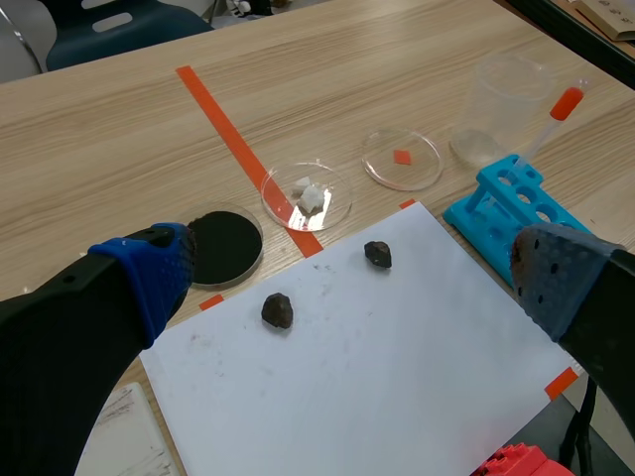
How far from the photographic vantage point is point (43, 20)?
94.1cm

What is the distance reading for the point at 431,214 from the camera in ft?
1.324

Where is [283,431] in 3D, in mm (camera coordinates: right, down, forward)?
(-27, 136, 281)

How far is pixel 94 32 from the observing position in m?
1.010

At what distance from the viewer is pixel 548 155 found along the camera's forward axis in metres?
0.467

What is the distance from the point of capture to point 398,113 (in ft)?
1.596

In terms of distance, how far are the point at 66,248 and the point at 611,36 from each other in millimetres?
891

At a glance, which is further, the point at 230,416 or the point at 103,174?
the point at 103,174

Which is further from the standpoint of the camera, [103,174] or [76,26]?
[76,26]

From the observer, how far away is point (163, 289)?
0.322 feet

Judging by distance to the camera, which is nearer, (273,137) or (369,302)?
(369,302)

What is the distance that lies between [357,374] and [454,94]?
1.300 ft

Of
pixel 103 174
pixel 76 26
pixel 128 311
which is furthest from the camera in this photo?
pixel 76 26

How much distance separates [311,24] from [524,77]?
1.067 feet

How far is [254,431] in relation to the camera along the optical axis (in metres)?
0.280

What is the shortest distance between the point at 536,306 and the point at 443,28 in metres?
0.635

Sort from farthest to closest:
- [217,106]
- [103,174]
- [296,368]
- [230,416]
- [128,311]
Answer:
[217,106] > [103,174] > [296,368] > [230,416] > [128,311]

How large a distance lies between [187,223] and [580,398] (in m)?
0.371

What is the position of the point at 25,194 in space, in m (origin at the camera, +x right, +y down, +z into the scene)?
(-0.289, -0.049, 0.377)

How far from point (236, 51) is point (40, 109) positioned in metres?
0.251

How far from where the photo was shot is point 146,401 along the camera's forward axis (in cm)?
27.5

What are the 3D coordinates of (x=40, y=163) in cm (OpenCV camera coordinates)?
(-29.1, -8.5, 40.0)

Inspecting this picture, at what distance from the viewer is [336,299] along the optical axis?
1.122ft
